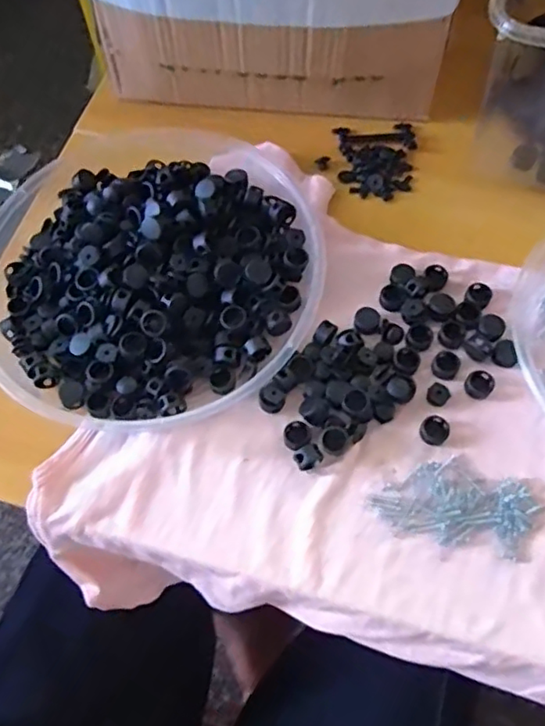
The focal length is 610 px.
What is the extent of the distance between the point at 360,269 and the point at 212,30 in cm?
20.2

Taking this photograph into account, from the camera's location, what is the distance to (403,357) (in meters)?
0.403

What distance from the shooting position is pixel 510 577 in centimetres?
35.1

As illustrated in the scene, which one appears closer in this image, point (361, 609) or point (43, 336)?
point (361, 609)

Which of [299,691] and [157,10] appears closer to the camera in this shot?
[157,10]

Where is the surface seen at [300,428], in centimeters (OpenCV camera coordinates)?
(1.7, 4.1, 38.4)

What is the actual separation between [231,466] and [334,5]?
309mm

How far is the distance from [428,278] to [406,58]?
168 mm

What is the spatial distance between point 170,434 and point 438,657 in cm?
20.6

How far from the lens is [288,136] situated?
503 millimetres

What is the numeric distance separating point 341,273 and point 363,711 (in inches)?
12.48

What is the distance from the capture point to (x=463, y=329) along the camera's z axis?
16.05 inches

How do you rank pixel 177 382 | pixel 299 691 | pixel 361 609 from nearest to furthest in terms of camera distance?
pixel 361 609 → pixel 177 382 → pixel 299 691

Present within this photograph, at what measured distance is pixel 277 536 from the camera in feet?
1.190

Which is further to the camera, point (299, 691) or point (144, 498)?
point (299, 691)

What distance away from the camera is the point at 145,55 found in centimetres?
47.1

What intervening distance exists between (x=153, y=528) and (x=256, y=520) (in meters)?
0.061

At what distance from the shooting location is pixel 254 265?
1.351 feet

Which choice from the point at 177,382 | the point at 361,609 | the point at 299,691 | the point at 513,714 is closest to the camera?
the point at 361,609

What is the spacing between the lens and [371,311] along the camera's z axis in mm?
415

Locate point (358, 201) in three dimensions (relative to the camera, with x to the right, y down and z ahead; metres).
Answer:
(0.066, -0.124, 0.466)

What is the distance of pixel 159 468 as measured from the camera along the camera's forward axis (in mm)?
381

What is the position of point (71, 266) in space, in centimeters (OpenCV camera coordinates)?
(-13.9, -6.7, 41.8)
